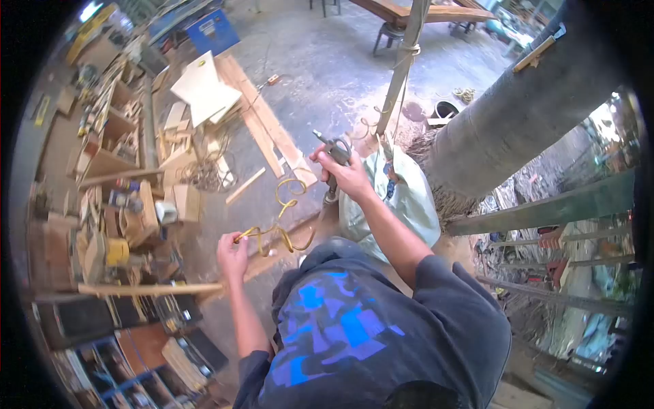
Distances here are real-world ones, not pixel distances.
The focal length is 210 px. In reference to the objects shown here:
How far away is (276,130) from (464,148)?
149.9 cm

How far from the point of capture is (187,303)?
1.488 m

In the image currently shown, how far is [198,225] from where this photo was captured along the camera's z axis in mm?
1605

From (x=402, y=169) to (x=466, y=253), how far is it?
1.000 metres

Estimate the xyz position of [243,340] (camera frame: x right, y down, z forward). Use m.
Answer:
(-0.199, 0.292, 0.393)

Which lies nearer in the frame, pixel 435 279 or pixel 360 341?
pixel 360 341

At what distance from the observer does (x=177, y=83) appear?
185.2 centimetres

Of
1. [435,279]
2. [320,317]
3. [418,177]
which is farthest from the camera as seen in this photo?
[418,177]

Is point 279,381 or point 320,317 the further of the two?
point 320,317

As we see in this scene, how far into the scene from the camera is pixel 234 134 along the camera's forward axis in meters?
1.790

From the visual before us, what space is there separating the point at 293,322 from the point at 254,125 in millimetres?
1846

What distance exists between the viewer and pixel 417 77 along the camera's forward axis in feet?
5.890

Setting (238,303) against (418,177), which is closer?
(238,303)

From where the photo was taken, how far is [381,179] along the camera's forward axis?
1030mm

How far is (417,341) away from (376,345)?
0.161 feet

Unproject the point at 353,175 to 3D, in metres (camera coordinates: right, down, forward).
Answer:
(0.042, -0.068, 0.361)

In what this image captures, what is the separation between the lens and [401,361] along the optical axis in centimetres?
17.0

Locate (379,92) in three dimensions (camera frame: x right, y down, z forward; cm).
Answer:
(48.4, -117.6, 173.1)

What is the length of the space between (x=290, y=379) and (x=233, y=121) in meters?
2.118

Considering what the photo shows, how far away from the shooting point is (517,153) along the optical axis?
24.67 inches

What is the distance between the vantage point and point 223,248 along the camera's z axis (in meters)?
0.464

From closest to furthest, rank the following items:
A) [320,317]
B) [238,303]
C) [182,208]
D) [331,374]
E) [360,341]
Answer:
1. [331,374]
2. [360,341]
3. [320,317]
4. [238,303]
5. [182,208]

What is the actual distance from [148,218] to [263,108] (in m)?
1.469
